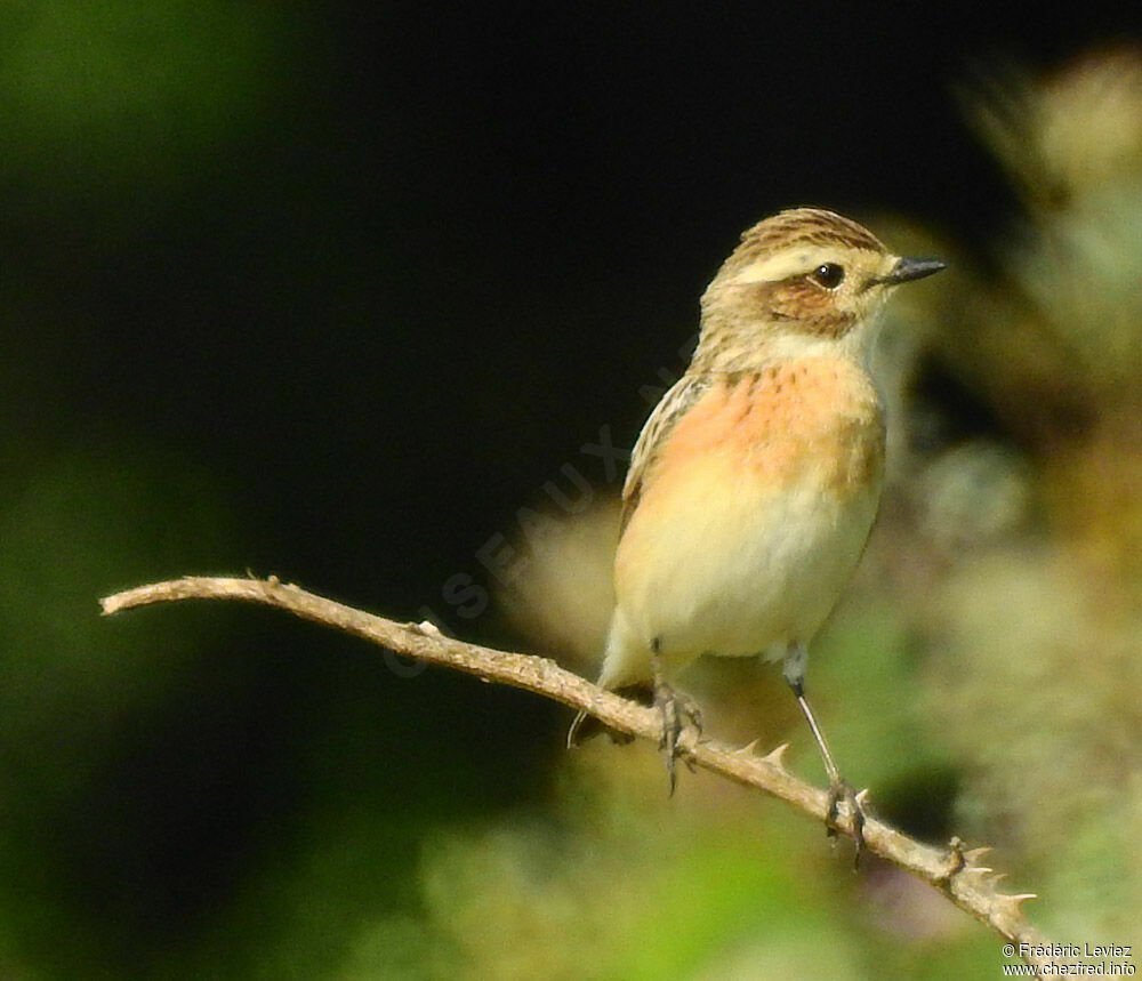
The camera sees the bird at <755, 472> at a depth of 0.426 m.
Seen from the camera, of the spot at pixel <1107, 805> and the spot at pixel <775, 328> the further one is the spot at pixel <775, 328>.
From the lens, the spot at pixel <669, 525> is about 0.435 m away.
Measured in 3D, the distance from the bird at <755, 472> to the spot at pixel <704, 531> is 0.014 m.
In the real scene, the spot at pixel <669, 525> and the spot at pixel <1107, 805> are separated by 0.158 m, point to point.
